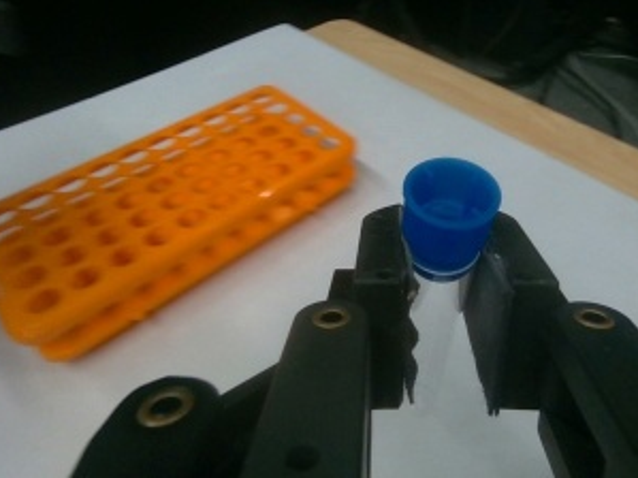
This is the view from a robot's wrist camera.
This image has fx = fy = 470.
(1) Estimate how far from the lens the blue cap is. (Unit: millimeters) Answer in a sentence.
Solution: It's about 89 mm away.
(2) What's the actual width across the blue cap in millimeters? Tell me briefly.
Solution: Probably around 15 mm.
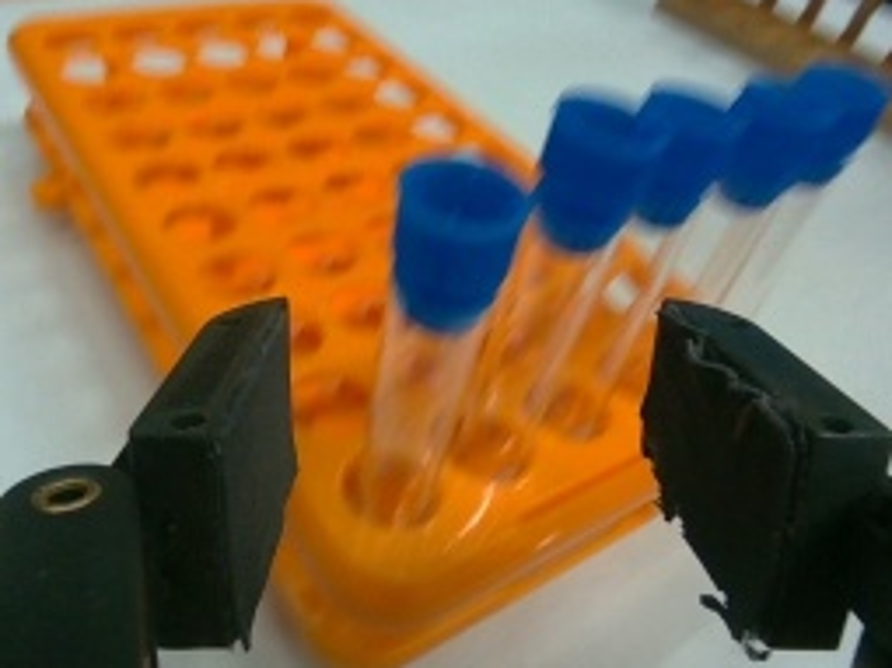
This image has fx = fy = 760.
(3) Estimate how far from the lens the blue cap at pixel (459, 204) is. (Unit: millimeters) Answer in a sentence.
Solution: It's about 94 mm away.
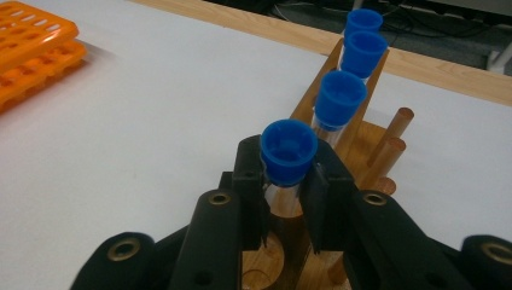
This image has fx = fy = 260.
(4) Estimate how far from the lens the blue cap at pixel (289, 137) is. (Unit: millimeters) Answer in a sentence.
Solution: It's about 88 mm away.
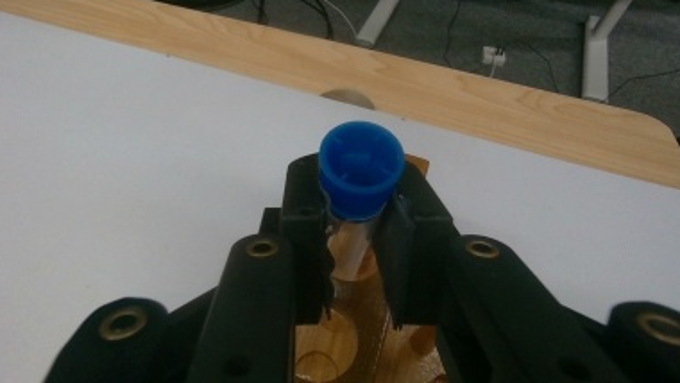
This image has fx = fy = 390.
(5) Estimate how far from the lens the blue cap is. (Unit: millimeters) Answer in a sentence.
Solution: It's about 91 mm away.
